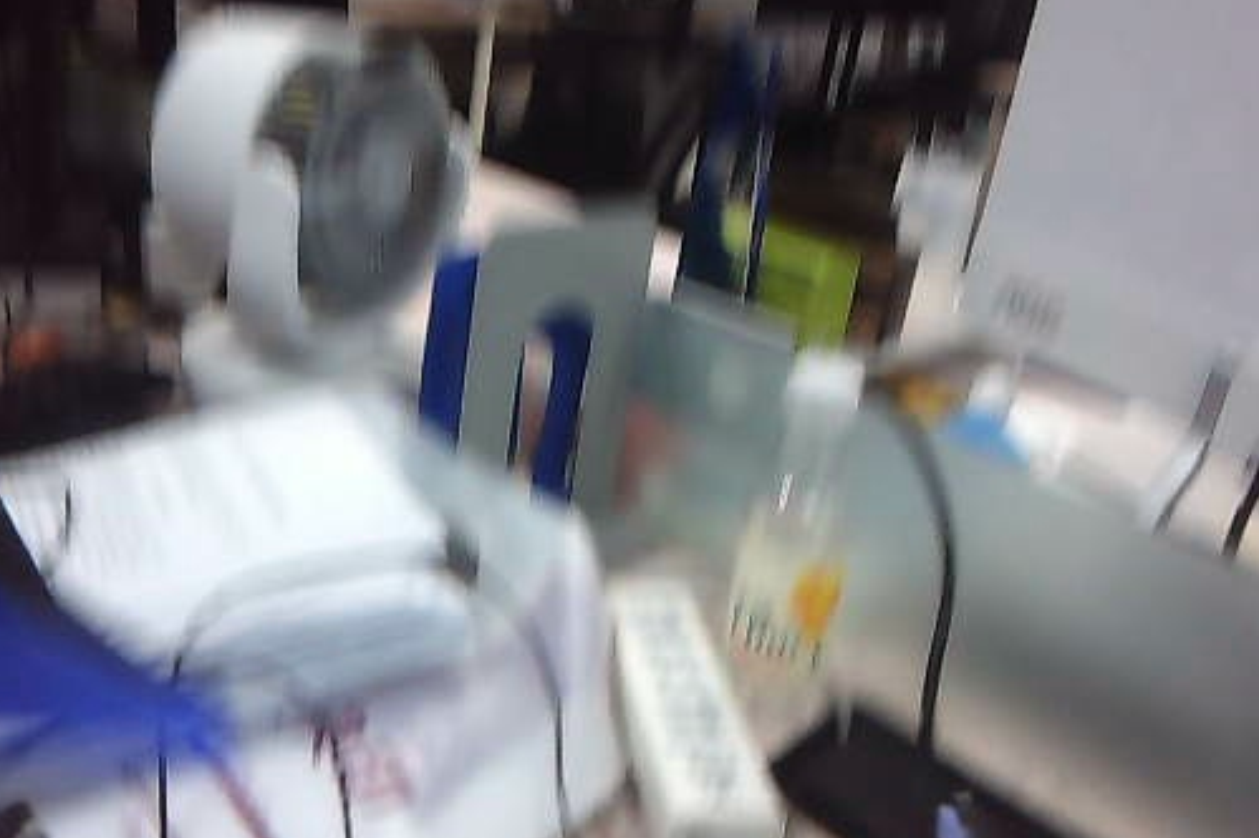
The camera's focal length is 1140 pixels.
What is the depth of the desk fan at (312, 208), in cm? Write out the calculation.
Physical size ≈ 23.1 cm
Opposite edges: (155, 198), (454, 218)
Size in pixels = √((454 - 155)² + (218 - 198)²) = 300 px
Distance = focal length × physical size / size in pixels = 1140 × 23.1 / 300 = 87.8 cm
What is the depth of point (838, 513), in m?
0.636
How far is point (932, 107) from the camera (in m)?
5.244
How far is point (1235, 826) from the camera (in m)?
0.601
